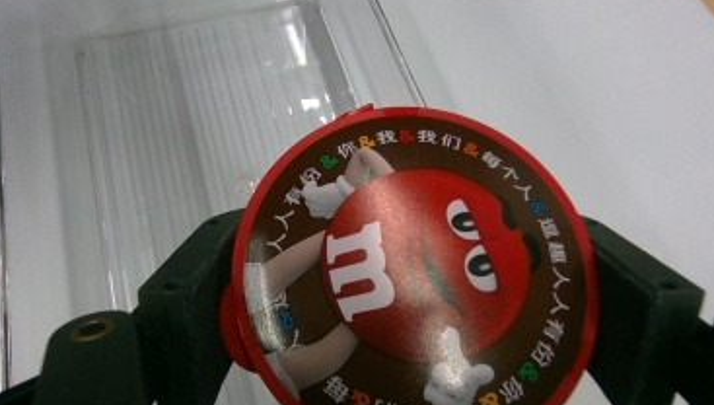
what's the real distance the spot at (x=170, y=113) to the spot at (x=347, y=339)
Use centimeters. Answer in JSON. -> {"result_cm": 21.0}
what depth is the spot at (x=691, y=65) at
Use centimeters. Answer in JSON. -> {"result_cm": 28.6}
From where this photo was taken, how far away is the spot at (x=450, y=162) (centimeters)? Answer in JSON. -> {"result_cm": 8.5}
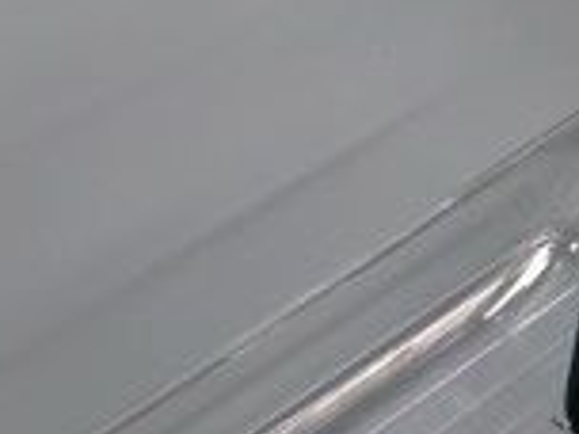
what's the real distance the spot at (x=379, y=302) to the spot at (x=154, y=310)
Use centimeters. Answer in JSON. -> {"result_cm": 6.8}
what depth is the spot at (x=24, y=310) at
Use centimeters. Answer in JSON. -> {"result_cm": 24.2}
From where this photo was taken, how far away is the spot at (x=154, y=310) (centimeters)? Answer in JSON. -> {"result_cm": 24.8}
